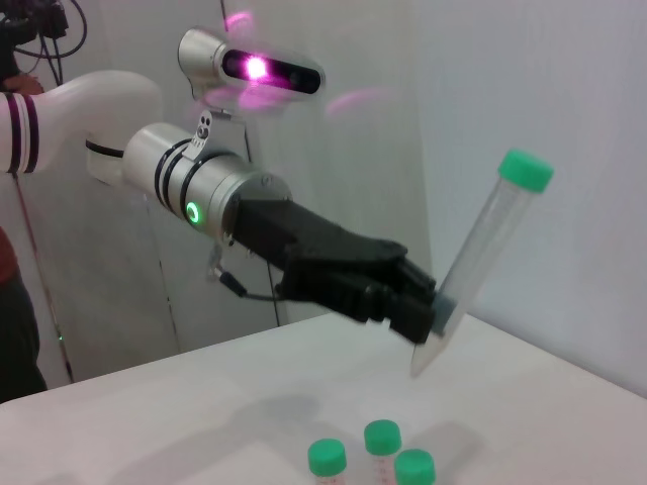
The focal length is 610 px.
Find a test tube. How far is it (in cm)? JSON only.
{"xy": [382, 440], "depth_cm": 33.1}
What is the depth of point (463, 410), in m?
0.59
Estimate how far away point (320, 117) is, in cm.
145.9
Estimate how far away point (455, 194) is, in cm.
79.6
